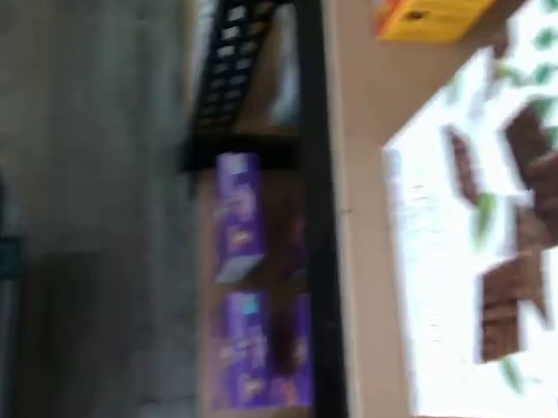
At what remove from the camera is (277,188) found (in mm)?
1025

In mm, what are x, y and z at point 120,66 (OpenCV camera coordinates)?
(-280, -252, 1109)

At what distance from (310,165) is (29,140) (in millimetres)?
790

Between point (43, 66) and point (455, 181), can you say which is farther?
point (43, 66)

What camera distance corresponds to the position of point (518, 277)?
0.21 m

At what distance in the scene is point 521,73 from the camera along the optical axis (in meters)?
0.22

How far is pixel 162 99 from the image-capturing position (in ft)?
3.63

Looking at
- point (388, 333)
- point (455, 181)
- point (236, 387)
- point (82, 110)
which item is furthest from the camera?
point (82, 110)

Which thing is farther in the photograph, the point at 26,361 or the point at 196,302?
the point at 196,302

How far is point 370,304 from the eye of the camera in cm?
30.9

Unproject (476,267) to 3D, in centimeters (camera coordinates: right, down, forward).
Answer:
(7.8, 2.3, 24.1)

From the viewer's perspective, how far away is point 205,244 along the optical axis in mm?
962

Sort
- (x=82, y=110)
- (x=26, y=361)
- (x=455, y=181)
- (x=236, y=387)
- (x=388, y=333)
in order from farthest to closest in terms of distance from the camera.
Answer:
1. (x=82, y=110)
2. (x=26, y=361)
3. (x=236, y=387)
4. (x=388, y=333)
5. (x=455, y=181)

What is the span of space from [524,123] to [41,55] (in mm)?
1027

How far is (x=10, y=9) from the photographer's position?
1.10m

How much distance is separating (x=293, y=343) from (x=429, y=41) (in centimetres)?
52.9

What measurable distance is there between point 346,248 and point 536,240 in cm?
12.2

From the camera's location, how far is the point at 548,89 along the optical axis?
0.665 ft

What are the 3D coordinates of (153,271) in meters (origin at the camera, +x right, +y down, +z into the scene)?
(-0.204, 0.102, 1.006)

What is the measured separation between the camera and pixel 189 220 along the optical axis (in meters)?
1.05

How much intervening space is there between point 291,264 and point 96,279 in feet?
1.03

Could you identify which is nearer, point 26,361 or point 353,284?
point 353,284

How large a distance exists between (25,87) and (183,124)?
26.4 centimetres
